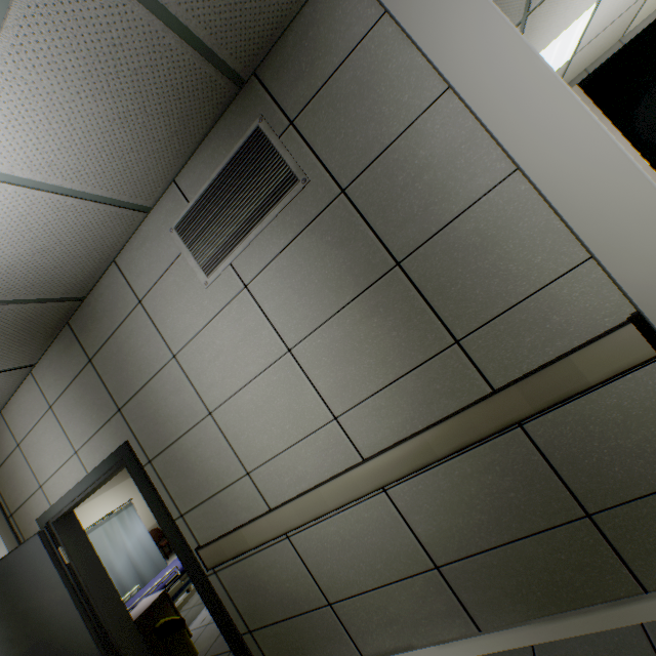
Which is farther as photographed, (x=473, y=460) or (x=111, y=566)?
(x=111, y=566)

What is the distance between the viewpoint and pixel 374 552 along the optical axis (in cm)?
195

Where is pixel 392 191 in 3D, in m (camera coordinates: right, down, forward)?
(0.32, -0.68, 1.64)

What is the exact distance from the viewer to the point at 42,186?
1668 millimetres

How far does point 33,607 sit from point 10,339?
9.13ft

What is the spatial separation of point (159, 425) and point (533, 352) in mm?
2536

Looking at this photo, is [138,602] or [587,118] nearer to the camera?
[587,118]

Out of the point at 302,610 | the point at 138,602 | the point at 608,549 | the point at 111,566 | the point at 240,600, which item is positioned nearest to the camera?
the point at 608,549

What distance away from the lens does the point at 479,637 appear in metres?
1.76

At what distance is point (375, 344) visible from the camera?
1779 millimetres

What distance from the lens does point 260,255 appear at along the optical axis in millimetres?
1977

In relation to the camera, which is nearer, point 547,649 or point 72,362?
point 547,649

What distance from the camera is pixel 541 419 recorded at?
153 cm

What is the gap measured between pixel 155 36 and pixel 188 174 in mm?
765

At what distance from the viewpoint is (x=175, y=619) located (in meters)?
3.62

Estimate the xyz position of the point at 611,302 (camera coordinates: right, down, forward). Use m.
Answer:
(1.18, -0.10, 1.37)

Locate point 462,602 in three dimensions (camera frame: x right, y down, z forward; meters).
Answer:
(0.73, 1.49, 1.79)

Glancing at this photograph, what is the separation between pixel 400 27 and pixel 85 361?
315 cm

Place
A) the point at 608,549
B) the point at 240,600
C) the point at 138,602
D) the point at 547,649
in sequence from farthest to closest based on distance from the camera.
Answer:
the point at 138,602 → the point at 240,600 → the point at 547,649 → the point at 608,549

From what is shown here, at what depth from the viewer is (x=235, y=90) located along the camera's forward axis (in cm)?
184

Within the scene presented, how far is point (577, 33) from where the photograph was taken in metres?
3.84

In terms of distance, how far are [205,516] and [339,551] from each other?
3.52 feet

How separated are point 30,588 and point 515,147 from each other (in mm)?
5329
